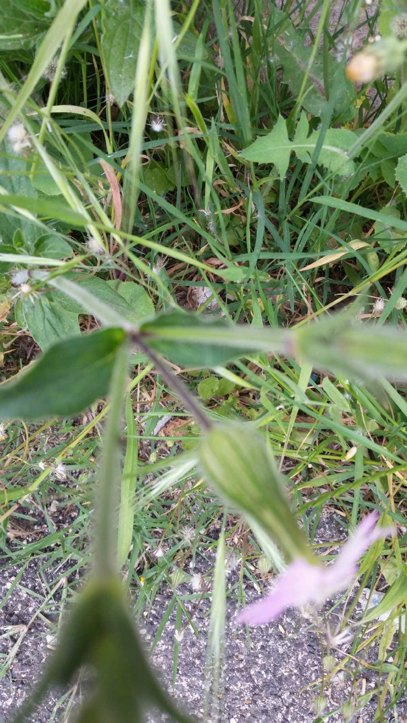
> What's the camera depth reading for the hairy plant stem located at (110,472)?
approx. 7 centimeters
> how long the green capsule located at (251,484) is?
approx. 2 centimeters
